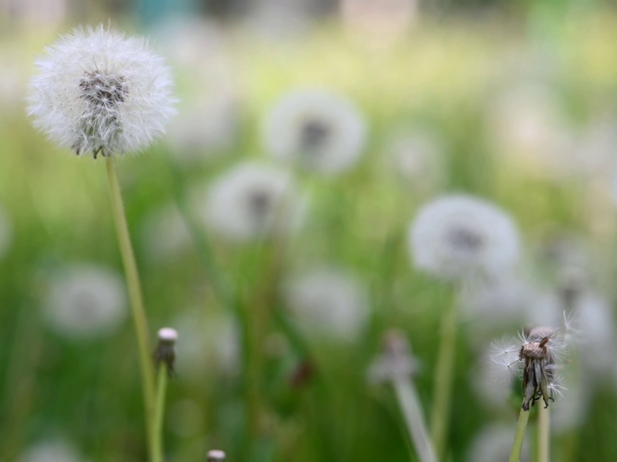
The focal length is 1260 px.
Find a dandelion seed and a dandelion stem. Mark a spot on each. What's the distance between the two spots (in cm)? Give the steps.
Dandelion seed: pixel (102, 93), depth ≈ 38.5 cm
Dandelion stem: pixel (134, 299), depth ≈ 37.6 cm
Gap across the image ≈ 6.3 cm
Depth gap = 38.5 − 37.6 = 0.9 cm
Straight-line distance = √(gap across the image² + depth gap²) = √(6.3² + 0.9²) = 6.4 cm
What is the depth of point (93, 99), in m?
0.382
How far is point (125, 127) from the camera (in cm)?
37.6
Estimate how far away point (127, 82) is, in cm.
38.7
